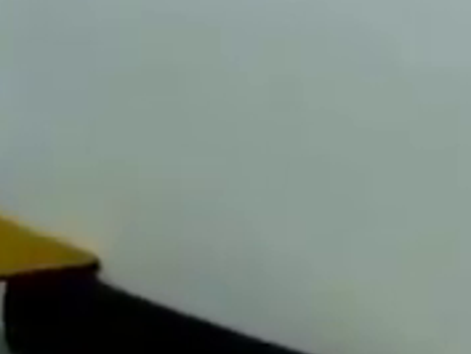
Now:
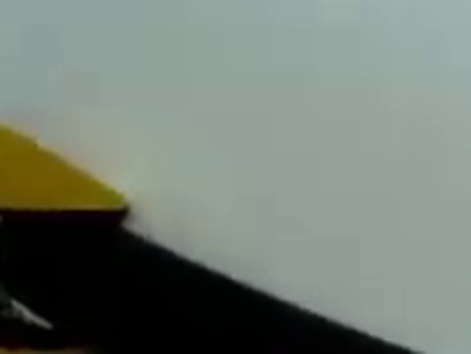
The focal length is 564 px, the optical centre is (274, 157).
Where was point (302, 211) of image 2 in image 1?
[248, 245]
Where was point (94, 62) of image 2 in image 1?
[63, 128]
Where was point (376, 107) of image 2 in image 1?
[303, 137]
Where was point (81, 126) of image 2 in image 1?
[59, 189]
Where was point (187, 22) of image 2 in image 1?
[135, 80]
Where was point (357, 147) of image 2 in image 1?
[290, 178]
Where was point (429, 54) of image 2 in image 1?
[347, 76]
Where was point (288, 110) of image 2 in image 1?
[227, 151]
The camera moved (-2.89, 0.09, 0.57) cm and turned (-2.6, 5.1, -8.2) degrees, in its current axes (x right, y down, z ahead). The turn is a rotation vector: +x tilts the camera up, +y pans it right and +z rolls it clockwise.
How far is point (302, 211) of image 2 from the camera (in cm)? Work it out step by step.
In image 1: (248, 245)
Lens distortion: small
Without the rotation = (248, 245) rotated by (2.6, -5.1, 8.2) degrees = (187, 211)
Shift in x = 187 - 302 = -115 px
Pixels from centre = 187 - 274 = -87 px
Depth = (focal length * move right - pixels from centre * move ahead) / shift = (564 * (-2.89) - (-87) * 0.57) / (-115) = (-1629.96 - (-49.59)) / (-115) = -1580.37 / (-115) = 13.7 cm
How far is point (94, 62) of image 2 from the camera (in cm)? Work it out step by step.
In image 1: (63, 128)
Lens distortion: too large to triangulate
Depth by eye ≈ 17.3 cm
